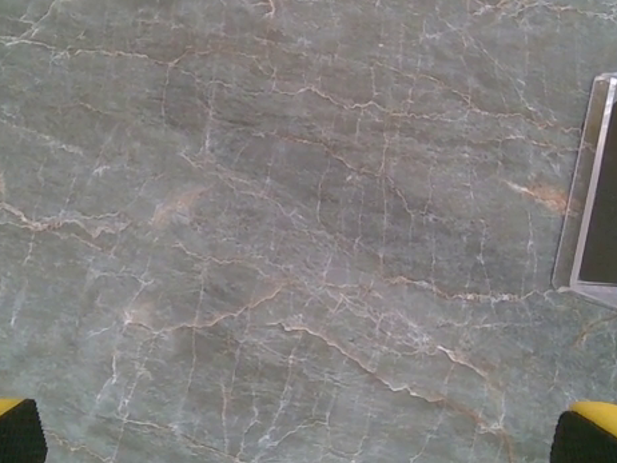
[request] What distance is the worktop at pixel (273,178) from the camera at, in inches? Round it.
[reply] The worktop at pixel (273,178) sits about 8 in away.
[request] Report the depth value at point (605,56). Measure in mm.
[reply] Looks like 253 mm.
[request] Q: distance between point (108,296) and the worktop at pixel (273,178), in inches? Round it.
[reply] roughly 3 in
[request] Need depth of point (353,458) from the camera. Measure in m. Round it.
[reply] 0.20 m, roughly.
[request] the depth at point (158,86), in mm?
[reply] It's roughly 211 mm from the lens.
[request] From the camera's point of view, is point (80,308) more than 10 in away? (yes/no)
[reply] no
